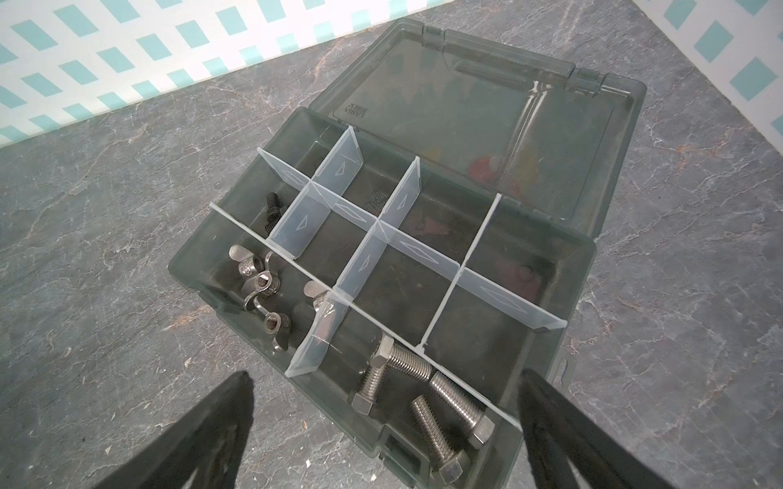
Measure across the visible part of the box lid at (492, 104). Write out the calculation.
True span: about 31.2 cm
Endpoints: (367, 50), (622, 161)
Span in pixels = sqrt((622 - 367)^2 + (161 - 50)^2) = 278 px
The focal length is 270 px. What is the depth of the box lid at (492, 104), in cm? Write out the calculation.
Depth = focal length * true span / span in pixels = 270 * 31.2 / 278 = 30.3 cm
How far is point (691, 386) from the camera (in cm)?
19.8
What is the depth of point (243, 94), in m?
0.386
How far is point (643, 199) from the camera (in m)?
0.252
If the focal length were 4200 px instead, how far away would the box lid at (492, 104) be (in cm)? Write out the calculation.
Depth = focal length * true span / span in pixels = 4200 * 31.2 / 278 = 471.4 cm
